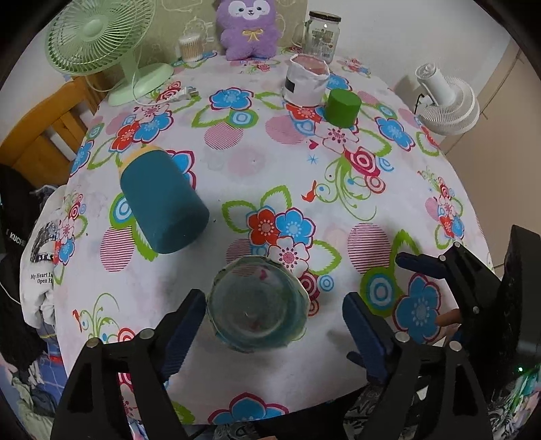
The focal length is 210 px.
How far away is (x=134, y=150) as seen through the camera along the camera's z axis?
0.243m

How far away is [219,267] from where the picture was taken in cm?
19.6

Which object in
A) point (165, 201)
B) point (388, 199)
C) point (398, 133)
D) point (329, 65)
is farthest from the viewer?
point (329, 65)

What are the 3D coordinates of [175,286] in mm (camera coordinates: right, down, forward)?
(-95, 49, 186)

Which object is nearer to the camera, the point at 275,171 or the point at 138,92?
the point at 275,171

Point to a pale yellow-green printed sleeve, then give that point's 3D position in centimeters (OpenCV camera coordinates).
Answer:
(258, 304), at (-0.8, 4.0, 11.7)

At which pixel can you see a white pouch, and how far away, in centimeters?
(306, 81), 23.6 centimeters

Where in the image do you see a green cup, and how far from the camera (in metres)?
(342, 107), 0.241 metres

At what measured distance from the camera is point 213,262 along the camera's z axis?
0.646ft

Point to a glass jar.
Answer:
(321,35)

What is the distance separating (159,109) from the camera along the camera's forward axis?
27.7cm

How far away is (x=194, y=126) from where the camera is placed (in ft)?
0.850

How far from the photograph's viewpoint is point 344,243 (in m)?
0.211

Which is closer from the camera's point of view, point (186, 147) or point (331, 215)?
point (331, 215)

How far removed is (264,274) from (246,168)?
6.14 inches

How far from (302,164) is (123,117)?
351 mm

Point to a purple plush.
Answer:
(250, 28)

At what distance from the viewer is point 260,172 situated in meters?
0.235

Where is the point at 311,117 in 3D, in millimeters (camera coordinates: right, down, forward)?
(61, -182, 277)

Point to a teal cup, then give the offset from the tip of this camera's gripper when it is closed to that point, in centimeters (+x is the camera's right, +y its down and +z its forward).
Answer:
(162,202), offset (-9.4, -6.4, 2.9)

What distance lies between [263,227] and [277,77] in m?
0.319

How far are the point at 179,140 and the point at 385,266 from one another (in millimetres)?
308

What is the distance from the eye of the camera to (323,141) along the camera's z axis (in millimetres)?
258
